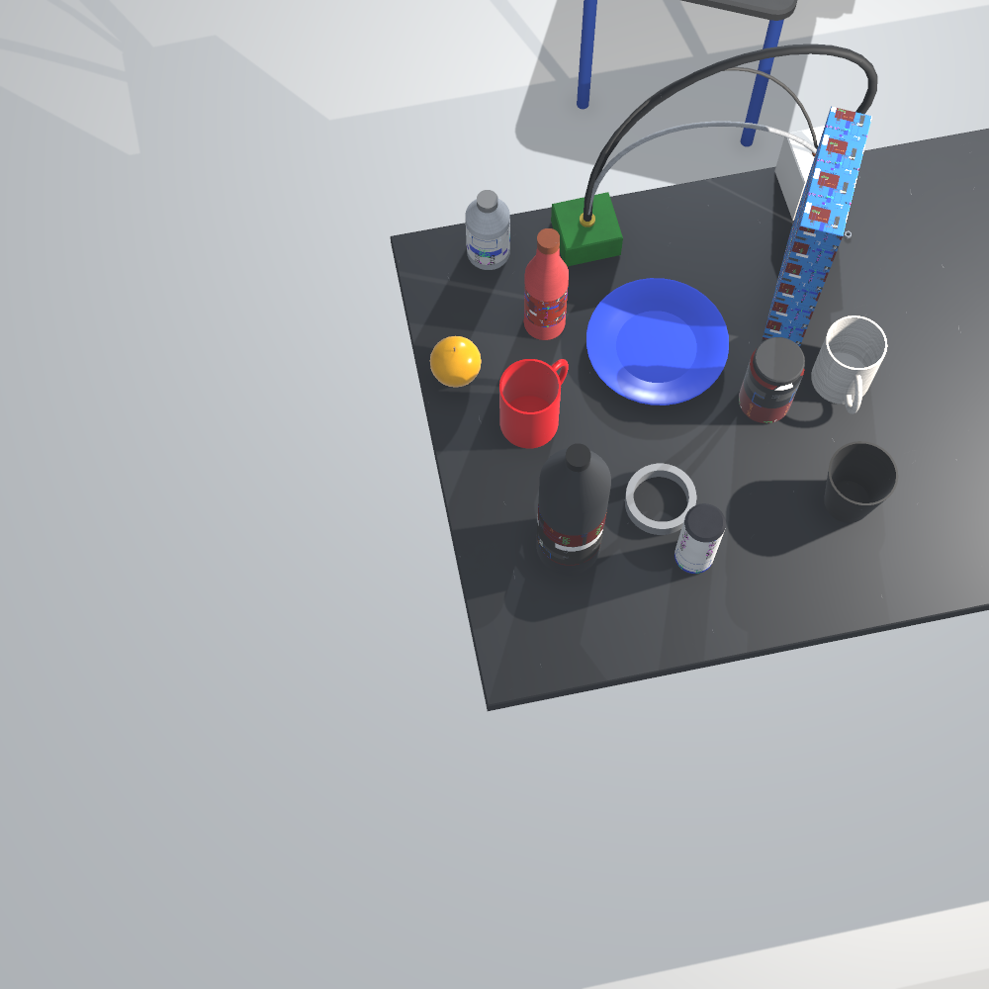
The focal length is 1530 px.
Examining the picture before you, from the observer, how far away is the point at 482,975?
9.147 ft

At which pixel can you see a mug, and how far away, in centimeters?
[852, 350], 217.9 centimeters

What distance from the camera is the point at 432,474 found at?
10.343 ft

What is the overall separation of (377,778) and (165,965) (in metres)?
0.509

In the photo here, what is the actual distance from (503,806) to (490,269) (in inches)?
44.41

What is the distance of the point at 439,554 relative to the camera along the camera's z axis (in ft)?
10.131

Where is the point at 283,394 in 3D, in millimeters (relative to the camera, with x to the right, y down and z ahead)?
(-444, -211, 3222)

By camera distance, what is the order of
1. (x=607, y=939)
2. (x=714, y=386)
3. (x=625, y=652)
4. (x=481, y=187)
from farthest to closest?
(x=481, y=187) → (x=607, y=939) → (x=714, y=386) → (x=625, y=652)

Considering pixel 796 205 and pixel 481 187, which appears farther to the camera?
pixel 481 187

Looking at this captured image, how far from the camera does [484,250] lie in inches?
86.63

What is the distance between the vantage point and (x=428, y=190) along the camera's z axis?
3404mm

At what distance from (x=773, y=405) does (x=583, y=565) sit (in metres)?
0.344

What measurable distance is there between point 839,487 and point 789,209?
1.463ft

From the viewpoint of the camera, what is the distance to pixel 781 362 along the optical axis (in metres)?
2.043

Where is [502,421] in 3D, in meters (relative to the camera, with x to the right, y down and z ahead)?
(0.012, -0.100, 2.116)

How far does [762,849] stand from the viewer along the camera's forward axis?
2868mm

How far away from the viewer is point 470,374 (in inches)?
84.17

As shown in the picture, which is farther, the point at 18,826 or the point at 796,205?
the point at 18,826

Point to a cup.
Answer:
(858, 481)
